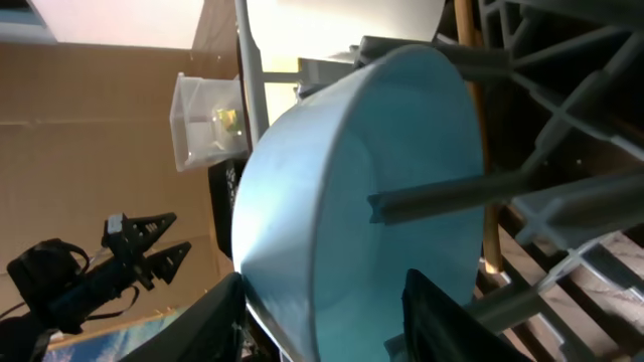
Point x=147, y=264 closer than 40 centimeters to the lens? No.
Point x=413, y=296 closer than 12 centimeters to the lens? Yes.
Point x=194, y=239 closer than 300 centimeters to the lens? Yes.
